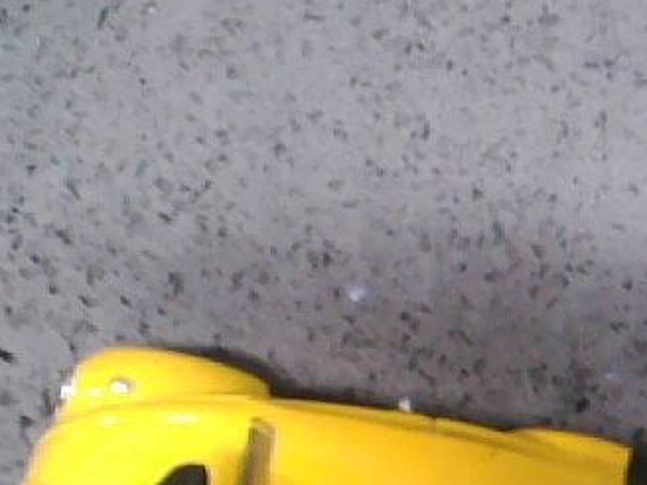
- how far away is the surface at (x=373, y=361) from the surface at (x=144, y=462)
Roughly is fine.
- 5 cm
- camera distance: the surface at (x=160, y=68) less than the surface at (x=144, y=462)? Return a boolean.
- false
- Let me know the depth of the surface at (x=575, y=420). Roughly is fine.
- 16 cm
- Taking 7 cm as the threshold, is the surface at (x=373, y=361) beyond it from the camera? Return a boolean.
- true
